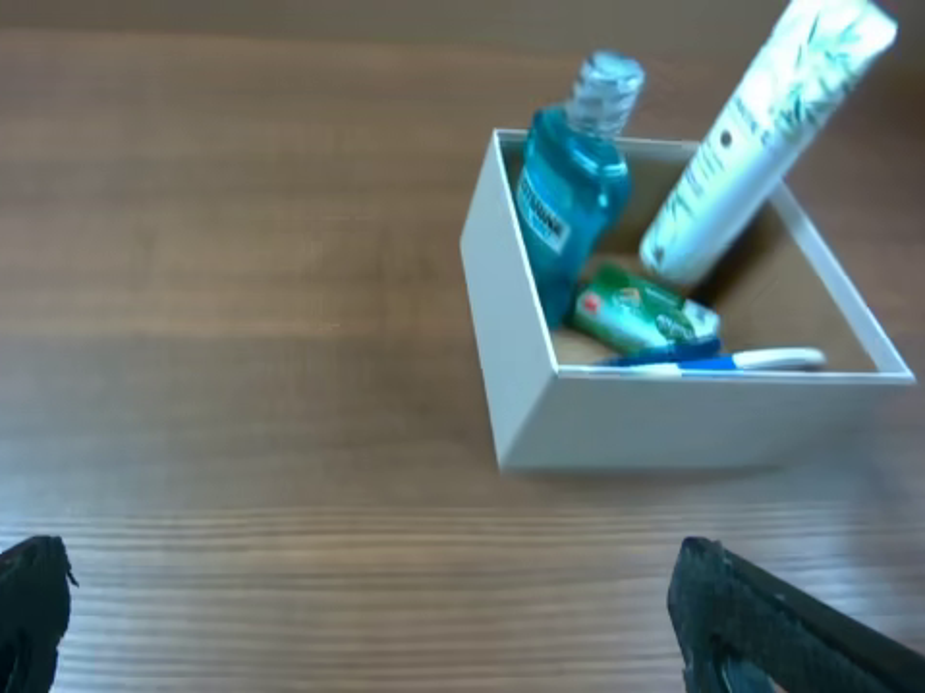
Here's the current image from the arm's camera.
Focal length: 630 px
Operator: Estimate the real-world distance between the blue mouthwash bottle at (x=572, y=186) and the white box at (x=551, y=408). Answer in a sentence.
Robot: The white box at (x=551, y=408) lies at a distance from the blue mouthwash bottle at (x=572, y=186) of about 122 mm.
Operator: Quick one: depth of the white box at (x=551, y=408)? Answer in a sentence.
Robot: In camera coordinates, the white box at (x=551, y=408) has a depth of 310 mm.
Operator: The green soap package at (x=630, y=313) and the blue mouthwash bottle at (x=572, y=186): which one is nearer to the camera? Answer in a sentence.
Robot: When the green soap package at (x=630, y=313) and the blue mouthwash bottle at (x=572, y=186) are compared by distance to the camera, the closer is the blue mouthwash bottle.
